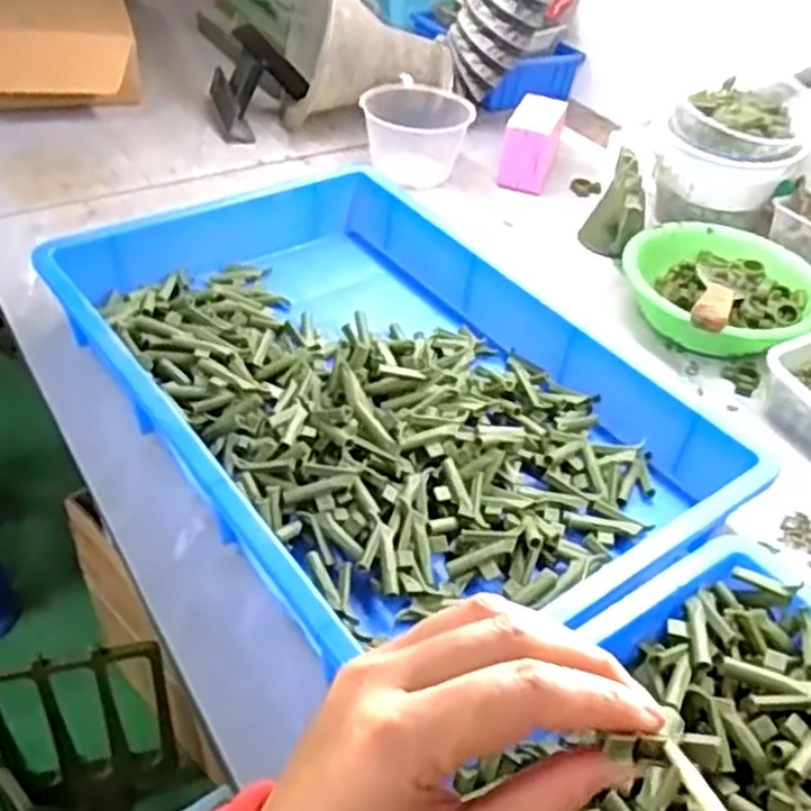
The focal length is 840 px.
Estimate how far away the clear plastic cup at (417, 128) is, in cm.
108.4
